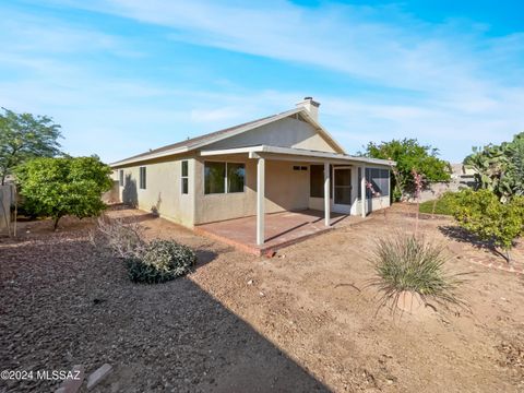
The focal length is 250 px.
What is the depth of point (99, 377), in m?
2.436
